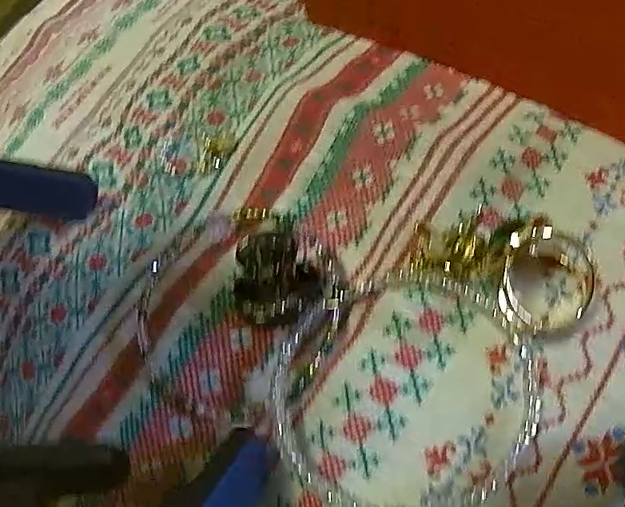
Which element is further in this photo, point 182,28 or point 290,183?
point 182,28

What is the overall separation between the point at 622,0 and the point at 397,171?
0.077 m

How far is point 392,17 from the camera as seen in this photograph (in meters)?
0.153

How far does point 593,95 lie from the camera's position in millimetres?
118

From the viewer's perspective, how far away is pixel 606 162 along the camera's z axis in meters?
0.121

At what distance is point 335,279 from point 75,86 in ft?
0.605

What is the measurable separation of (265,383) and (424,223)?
5.8 cm

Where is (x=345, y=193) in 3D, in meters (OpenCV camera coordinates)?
(0.009, -0.017, 0.140)

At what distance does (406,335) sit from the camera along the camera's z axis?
0.117m

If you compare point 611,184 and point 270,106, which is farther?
point 270,106

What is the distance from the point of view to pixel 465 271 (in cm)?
11.9

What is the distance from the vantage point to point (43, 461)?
3.41 inches

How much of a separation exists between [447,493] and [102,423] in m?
0.096

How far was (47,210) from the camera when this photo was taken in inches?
6.17

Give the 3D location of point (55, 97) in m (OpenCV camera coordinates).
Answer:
(-0.138, -0.081, 0.223)

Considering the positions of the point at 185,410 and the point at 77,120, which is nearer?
the point at 185,410

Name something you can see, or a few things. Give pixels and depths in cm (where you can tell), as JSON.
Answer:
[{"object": "red box", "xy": [564, 73], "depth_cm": 12.0}, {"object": "small gold earring", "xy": [216, 148], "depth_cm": 16.4}, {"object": "thin silver chain", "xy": [404, 503]}]

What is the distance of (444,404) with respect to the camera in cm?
10.6
